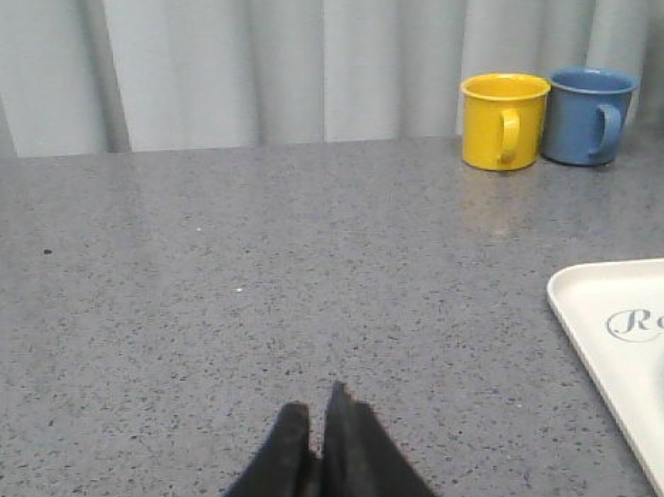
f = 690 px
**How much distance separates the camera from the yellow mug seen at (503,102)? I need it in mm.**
~585 millimetres

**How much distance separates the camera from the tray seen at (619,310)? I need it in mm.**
~425 millimetres

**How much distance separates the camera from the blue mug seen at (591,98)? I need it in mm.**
~585 millimetres

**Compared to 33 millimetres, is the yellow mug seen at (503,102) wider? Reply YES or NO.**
YES

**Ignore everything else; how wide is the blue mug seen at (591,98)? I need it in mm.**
~65 millimetres

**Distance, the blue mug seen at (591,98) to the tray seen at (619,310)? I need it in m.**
~0.240 metres

